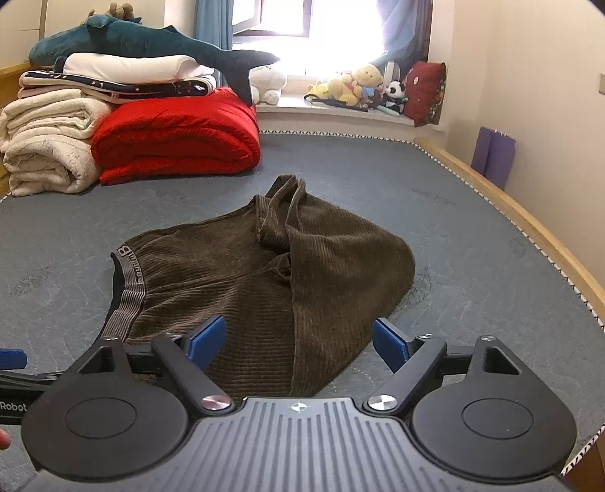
What's the depth of point (404, 231) in this frame?
0.666 metres.

Find which of point (82, 217) and point (216, 467) lies farther from the camera.
Point (82, 217).

Estimate the camera's range to the plush shark near (144, 42).
0.693 metres.

Identify the one closer to the camera: point (282, 372) or point (230, 128).
Point (282, 372).

Can you tell how far the folded red quilt near (178, 136) is from the camera?
0.737 metres.

Point (371, 177) to the folded red quilt near (178, 136), how far?
0.645 metres.

point (417, 150) further than 3 metres from cam
Reply YES or NO.
NO.

So how far away from us is point (371, 177) in this picture?
0.932 metres.

